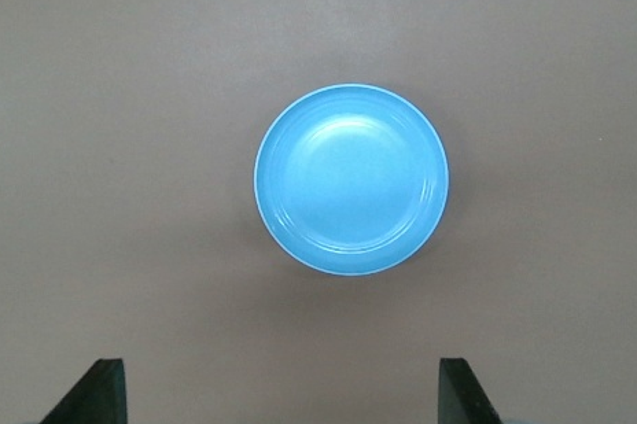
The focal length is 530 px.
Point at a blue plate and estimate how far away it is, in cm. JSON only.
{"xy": [350, 166], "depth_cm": 56.0}
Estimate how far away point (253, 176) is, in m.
0.567
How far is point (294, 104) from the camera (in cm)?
53.3
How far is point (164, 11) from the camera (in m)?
0.548
